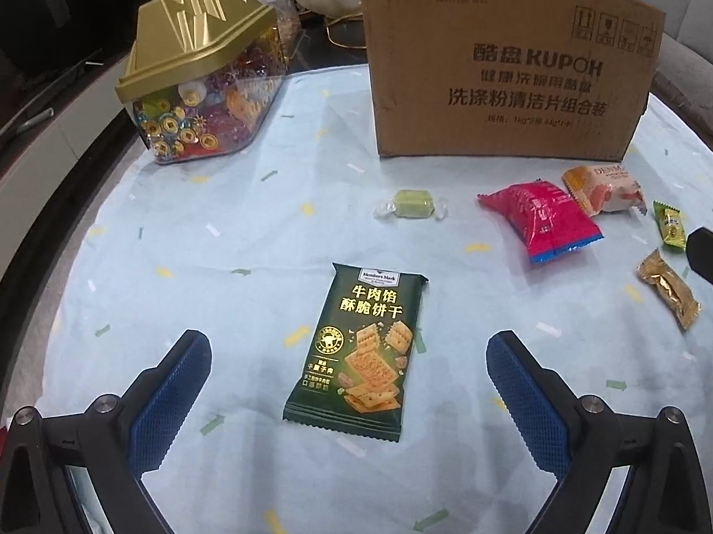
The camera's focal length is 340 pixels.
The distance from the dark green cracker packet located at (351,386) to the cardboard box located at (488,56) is 0.210m.
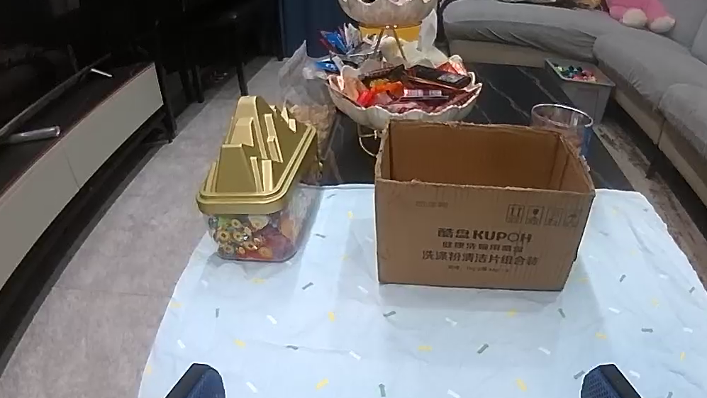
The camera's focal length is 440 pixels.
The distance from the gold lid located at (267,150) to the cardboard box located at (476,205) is 0.274m.
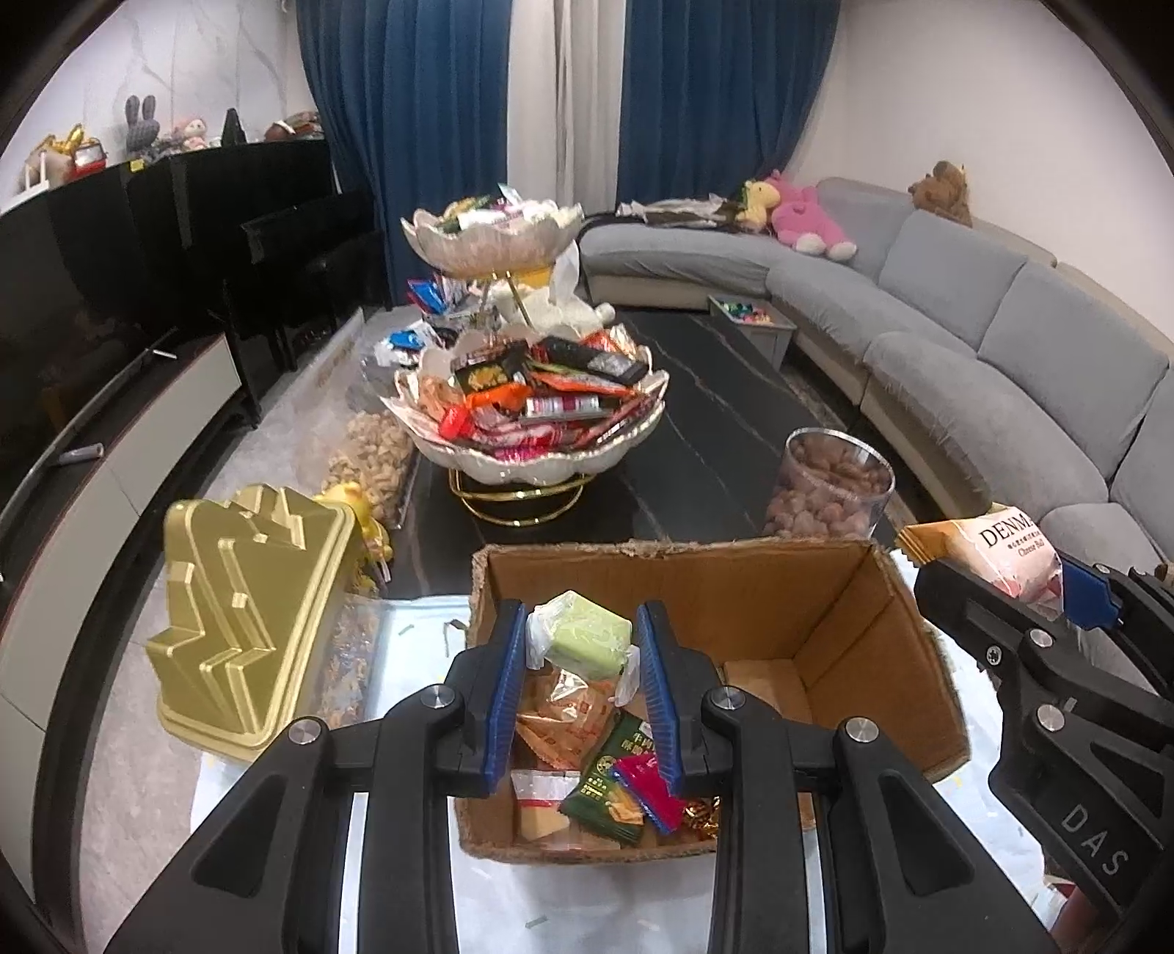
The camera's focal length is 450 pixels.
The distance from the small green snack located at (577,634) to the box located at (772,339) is 1.676m.
